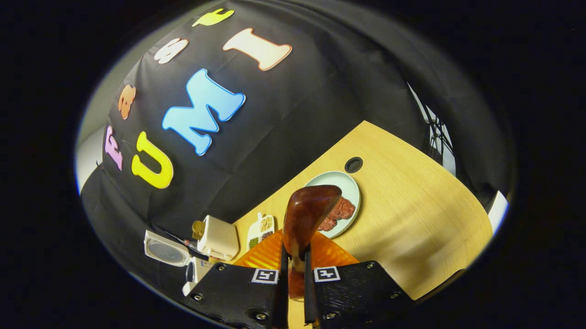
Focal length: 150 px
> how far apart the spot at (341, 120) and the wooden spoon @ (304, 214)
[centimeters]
around 50.9 cm
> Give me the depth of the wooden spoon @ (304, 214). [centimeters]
around 7.1 cm
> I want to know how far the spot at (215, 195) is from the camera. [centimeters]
around 67.2 cm
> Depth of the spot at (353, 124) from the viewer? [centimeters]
around 49.9 cm
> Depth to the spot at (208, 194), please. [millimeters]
around 666 mm
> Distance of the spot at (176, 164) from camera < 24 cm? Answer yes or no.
no
